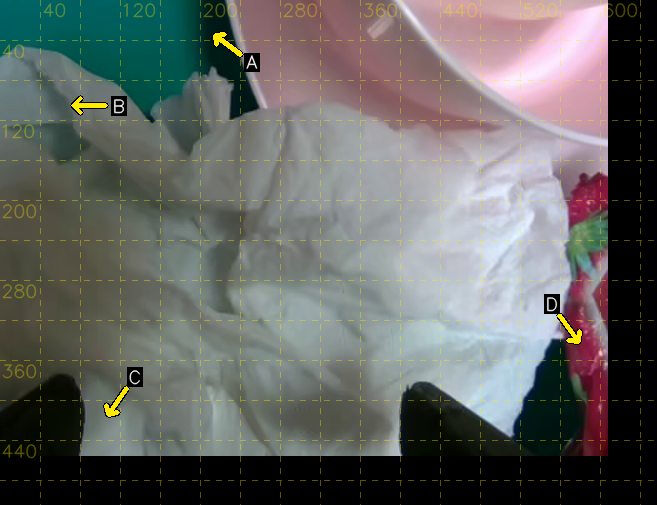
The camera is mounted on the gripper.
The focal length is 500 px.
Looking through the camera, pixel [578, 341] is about 124 mm away.
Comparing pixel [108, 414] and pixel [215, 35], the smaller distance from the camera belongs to pixel [108, 414].
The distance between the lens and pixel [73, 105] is 93 mm.
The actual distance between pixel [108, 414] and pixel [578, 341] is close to 107 mm.
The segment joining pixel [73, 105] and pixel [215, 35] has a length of 40 mm.
